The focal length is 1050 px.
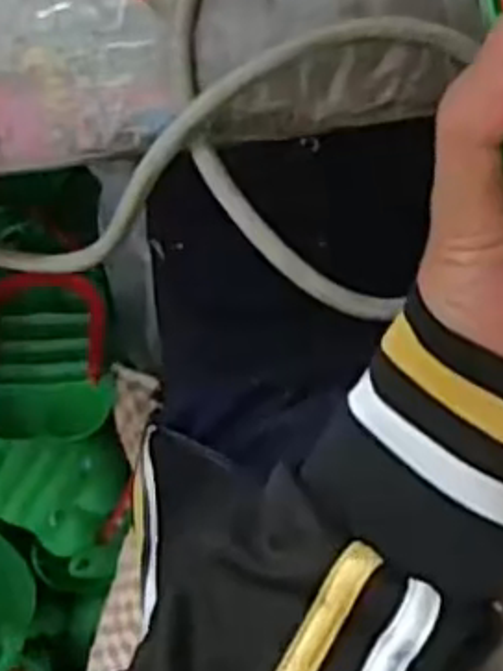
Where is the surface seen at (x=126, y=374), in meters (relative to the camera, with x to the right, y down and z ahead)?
(-0.067, 0.019, 0.579)

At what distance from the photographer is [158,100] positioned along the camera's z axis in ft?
1.036

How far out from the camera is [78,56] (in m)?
0.318

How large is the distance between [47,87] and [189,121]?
0.048m

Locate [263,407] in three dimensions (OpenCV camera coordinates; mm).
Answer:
(5, 29, 450)

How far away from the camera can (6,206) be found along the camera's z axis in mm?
612

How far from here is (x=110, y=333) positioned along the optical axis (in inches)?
24.30

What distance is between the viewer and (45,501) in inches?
25.86

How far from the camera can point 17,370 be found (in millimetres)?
617

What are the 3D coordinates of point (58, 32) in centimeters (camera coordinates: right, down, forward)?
(-6.0, -9.4, 31.8)

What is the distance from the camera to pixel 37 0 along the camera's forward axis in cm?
32.0

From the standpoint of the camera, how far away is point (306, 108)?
0.320 meters

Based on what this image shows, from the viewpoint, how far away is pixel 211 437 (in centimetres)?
45.7
